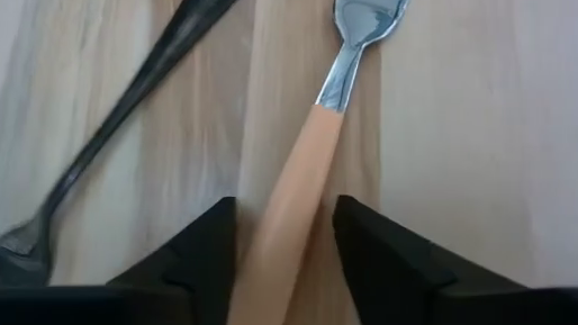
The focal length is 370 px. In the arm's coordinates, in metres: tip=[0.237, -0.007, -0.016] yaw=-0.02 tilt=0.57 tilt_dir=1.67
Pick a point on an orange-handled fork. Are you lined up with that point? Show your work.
Orange-handled fork: at (300, 170)
Spot straight below the gripper: (287, 214)
Error right in the image ≈ 0.004 m
Error up in the image ≈ 0.011 m
Image right, in the arm's axes = (cos(yaw), sin(yaw)) = (cos(-0.02), sin(-0.02)) = (1.000, -0.020)
Image up, in the arm's axes = (-sin(yaw), cos(yaw)) = (0.020, 1.000)
Move = error right × image right + error up × image up = 0.004 × (1.000, -0.020) + 0.011 × (0.020, 1.000) = (0.004, 0.011) m
Goal = tip + move = (0.237, -0.007) + (0.004, 0.011) = (0.241, 0.004) m
Distance to move = √(0.004² + 0.011²) = 0.012 m
Lined up (within 0.02 m)? 0.012 < 0.02, so yes
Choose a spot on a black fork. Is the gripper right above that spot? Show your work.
Black fork: at (125, 114)
Spot straight below the gripper: (287, 214)
Error right in the image ≈ -0.048 m
Error up in the image ≈ 0.029 m
Image right, in the arm's axes = (cos(yaw), sin(yaw)) = (cos(-0.02), sin(-0.02)) = (1.000, -0.020)
Image up, in the arm's axes = (-sin(yaw), cos(yaw)) = (0.020, 1.000)
Move = error right × image right + error up × image up = -0.048 × (1.000, -0.020) + 0.029 × (0.020, 1.000) = (-0.047, 0.030) m
Goal = tip + move = (0.237, -0.007) + (-0.047, 0.030) = (0.190, 0.023) m
Distance to move = √((-0.047)² + 0.030²) = 0.056 m
Lined up (within 0.02 m)? 0.056 ≥ 0.02, so no
